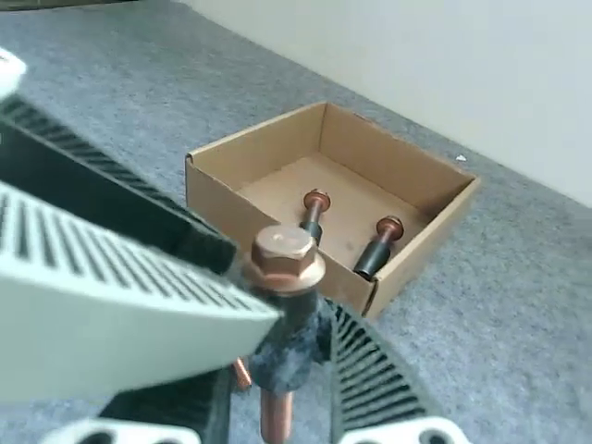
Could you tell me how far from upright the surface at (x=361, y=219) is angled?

89 deg

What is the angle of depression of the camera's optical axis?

40 deg

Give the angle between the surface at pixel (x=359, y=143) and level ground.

87 deg

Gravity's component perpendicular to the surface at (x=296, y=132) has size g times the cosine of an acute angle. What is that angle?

88 deg

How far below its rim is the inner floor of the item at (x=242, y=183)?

4.8 centimeters

